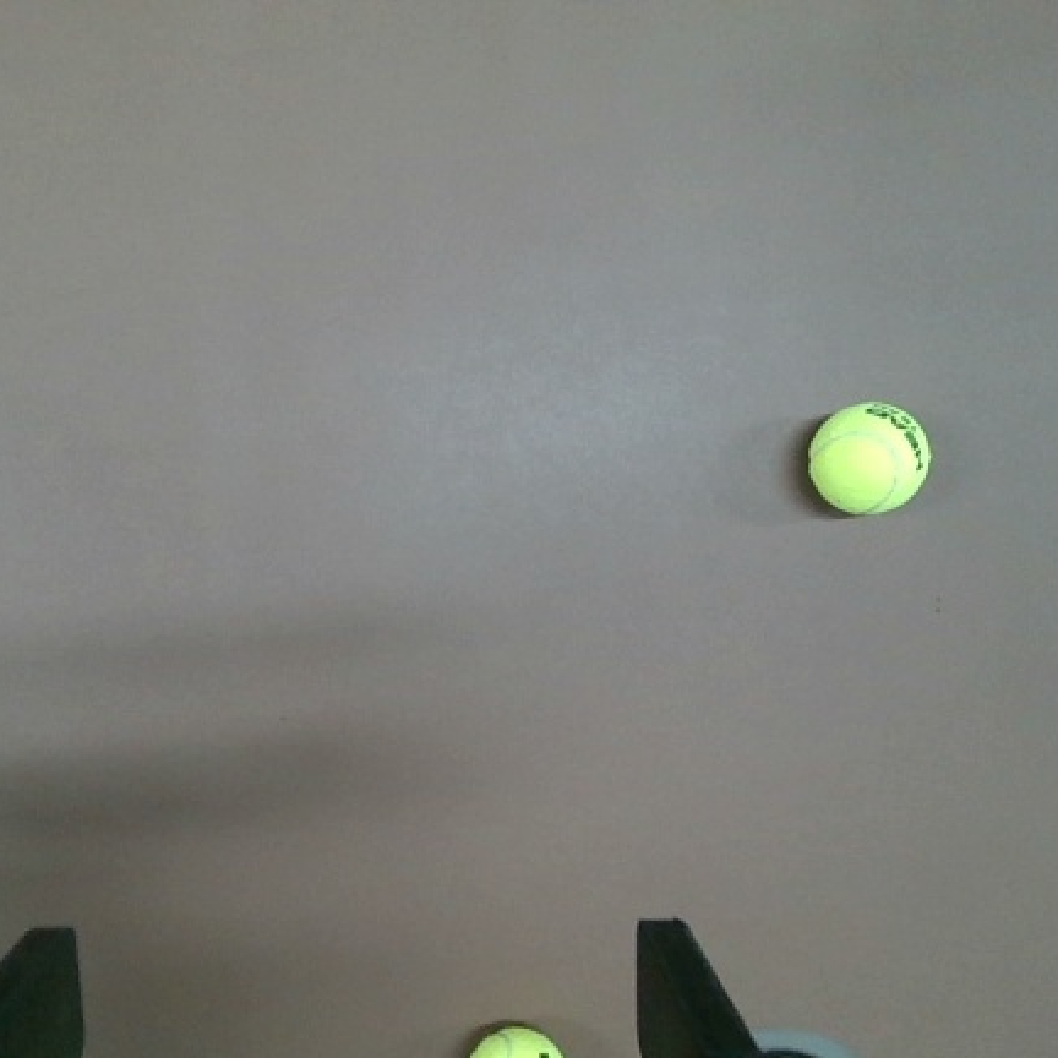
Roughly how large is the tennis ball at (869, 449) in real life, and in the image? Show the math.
Physical size ≈ 6.5 cm
Edge pixels: (869, 402), (869, 513)
Size in the image = 513 - 402 = 111 px
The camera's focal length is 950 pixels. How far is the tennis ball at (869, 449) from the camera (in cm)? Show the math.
Distance = focal length · physical size / size in the image = 950 · 6.5 / 111 = 55.6 cm
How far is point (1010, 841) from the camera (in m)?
0.632
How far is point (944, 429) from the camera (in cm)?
60.3
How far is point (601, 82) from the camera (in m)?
0.579
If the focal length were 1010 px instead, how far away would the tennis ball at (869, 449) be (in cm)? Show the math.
Distance = focal length · physical size / size in the image = 1010 · 6.5 / 111 = 59.1 cm
